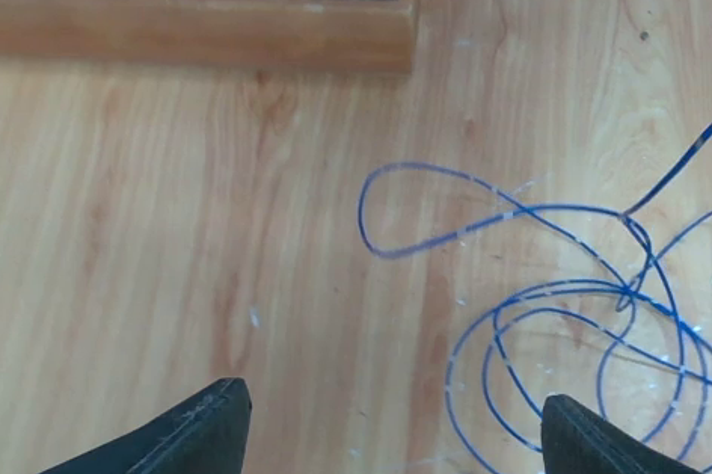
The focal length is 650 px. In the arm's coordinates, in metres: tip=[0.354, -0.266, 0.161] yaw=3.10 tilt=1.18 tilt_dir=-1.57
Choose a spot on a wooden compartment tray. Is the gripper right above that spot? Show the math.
Wooden compartment tray: at (104, 6)
Spot straight below the gripper: (430, 464)
Offset right in the image ≈ -0.155 m
Offset up in the image ≈ 0.209 m
Image right, in the arm's axes = (cos(yaw), sin(yaw)) = (cos(3.10), sin(3.10)) = (-0.999, 0.042)
Image up, in the arm's axes = (-sin(yaw), cos(yaw)) = (-0.042, -0.999)
Move = offset right × image right + offset up × image up = -0.155 × (-0.999, 0.042) + 0.209 × (-0.042, -0.999) = (0.146, -0.215) m
Target = tip + move = (0.354, -0.266) + (0.146, -0.215) = (0.500, -0.481) m
Distance to move = √(0.146² + (-0.215)²) = 0.260 m
Lined up (within 0.02 m)? 0.260 ≥ 0.02, so no
